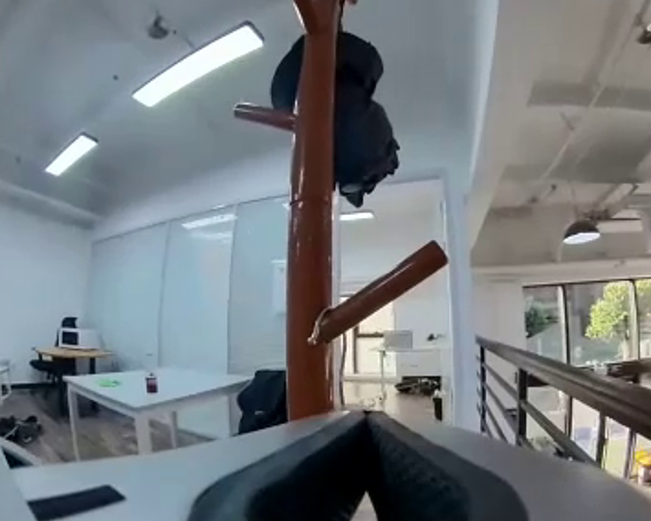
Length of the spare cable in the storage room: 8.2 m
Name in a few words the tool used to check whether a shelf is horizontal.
A spirit level.
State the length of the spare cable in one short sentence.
The spare cable is 8.2 m long.
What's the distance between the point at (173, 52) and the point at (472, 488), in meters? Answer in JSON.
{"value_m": 3.04}
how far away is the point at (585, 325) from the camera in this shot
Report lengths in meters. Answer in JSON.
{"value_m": 3.58}
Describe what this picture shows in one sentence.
A glossy brown wooden stand with angled pegs and a black item hanging on it rises in front of the camera, in a bright office with white tables, glass partitions and a dark railing by large windows.
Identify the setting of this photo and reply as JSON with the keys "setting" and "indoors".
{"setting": "office", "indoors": true}
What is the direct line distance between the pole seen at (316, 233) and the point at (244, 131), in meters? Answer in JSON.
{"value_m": 3.33}
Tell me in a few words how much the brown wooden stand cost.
Can't tell from the photo.
